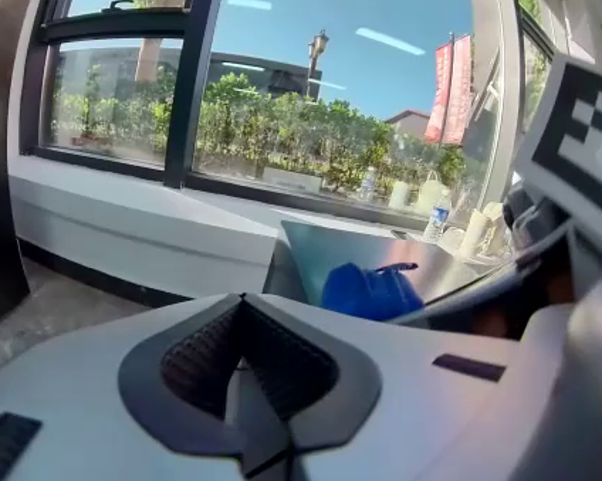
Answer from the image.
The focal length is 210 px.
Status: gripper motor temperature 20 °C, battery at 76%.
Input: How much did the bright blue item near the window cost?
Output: Can't tell from the photo.
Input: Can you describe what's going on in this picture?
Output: A dark gripper is in the foreground of an indoor space, with a bright blue item beyond it and large windows looking out on green bushes and a clear sky.
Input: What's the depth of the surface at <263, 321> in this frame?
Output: Looks like 9.9 centimeters.
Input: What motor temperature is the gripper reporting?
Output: The gripper motor is reported at 20 °C.
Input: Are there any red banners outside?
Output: Yes, red banners are visible outside on the right.
